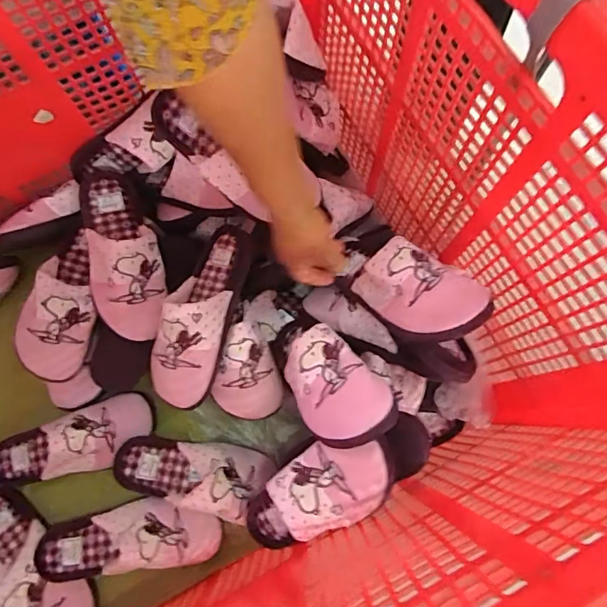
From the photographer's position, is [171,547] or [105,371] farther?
[105,371]

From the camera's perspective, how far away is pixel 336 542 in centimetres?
55.5

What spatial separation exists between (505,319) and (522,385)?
0.102 meters

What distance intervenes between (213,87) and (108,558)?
61.9 centimetres

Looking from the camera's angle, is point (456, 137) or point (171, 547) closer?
point (456, 137)

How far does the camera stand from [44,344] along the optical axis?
661 millimetres

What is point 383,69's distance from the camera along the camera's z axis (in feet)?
1.825

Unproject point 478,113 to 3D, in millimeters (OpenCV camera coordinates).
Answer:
(159, -172, 439)

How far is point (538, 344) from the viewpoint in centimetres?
54.4

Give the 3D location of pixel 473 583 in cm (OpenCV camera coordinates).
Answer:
(10.2, 16.9, 29.1)

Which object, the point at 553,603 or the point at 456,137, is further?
the point at 456,137

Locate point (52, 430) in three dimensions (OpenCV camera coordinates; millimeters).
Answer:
(-353, 179, 678)

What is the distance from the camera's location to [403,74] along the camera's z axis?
0.522 meters

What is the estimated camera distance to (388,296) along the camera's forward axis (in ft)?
1.840

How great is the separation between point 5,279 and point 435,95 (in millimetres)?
665

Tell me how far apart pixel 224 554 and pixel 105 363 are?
1.095 feet

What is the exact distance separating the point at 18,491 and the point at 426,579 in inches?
24.61

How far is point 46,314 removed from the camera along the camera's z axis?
2.124ft

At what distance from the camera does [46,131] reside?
0.638 meters

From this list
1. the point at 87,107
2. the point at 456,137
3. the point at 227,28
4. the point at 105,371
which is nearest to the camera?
the point at 227,28

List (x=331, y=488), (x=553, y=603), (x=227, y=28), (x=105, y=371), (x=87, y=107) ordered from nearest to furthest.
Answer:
1. (x=553, y=603)
2. (x=227, y=28)
3. (x=331, y=488)
4. (x=87, y=107)
5. (x=105, y=371)

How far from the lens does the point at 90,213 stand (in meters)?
0.674

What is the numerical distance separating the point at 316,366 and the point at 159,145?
36.8 centimetres
